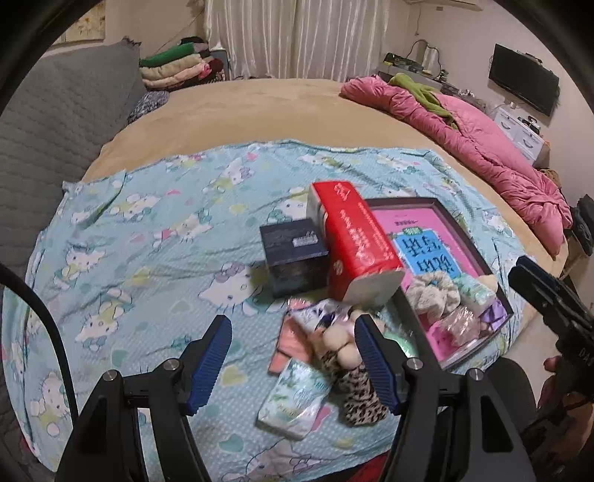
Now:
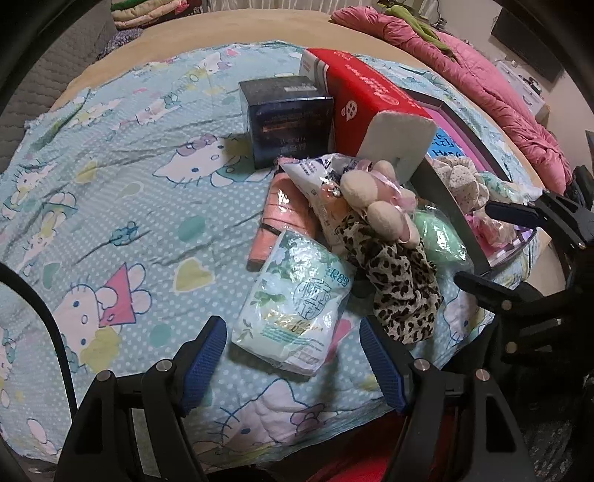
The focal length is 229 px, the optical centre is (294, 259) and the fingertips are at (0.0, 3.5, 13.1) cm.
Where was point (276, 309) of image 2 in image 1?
[283, 403]
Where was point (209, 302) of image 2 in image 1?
[244, 393]
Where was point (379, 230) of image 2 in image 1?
[343, 366]
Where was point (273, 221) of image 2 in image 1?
[284, 348]
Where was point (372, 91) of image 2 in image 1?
[355, 252]
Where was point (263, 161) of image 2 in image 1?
[278, 292]
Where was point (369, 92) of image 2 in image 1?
[352, 254]
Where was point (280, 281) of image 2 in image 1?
[286, 389]
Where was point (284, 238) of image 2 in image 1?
[290, 364]
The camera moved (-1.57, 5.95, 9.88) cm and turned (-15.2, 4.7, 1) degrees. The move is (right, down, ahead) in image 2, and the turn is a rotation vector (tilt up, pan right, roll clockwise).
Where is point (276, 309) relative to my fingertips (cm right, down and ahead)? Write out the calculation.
In image 1: (283, 403)
Lens distortion: too large to triangulate
Estimated depth ≈ 11.9 cm
Right of the camera = (x − centre x) × depth ÷ focal length = (276 − 294) × 11.9 ÷ 229 = -0.9 cm
Down from the camera = (y − centre y) × depth ÷ focal length = (309 − 259) × 11.9 ÷ 229 = 2.6 cm
From the fingertips = (right, down, depth) − fingertips = (-0.9, 2.6, 11.9) − (0.0, 3.5, 13.1) = (-0.9, -0.9, -1.2) cm
Between the fingers? maybe
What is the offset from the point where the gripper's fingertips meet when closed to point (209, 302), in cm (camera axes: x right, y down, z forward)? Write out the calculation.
In image 1: (244, 393)
Lens distortion: too large to triangulate
Estimated depth ≈ 14.4 cm
Right of the camera ≈ -5.7 cm
Down from the camera ≈ 2.9 cm
From the fingertips = (right, down, depth) − fingertips = (-5.7, 2.9, 14.4) − (0.0, 3.5, 13.1) = (-5.7, -0.6, 1.3) cm
Between the fingers? no
